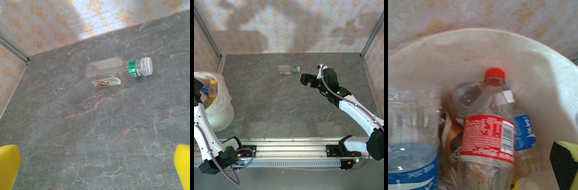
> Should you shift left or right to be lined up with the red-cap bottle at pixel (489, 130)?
right
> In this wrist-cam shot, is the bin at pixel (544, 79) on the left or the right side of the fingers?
right
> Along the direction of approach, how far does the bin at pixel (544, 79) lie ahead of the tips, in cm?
about 13.1 centimeters
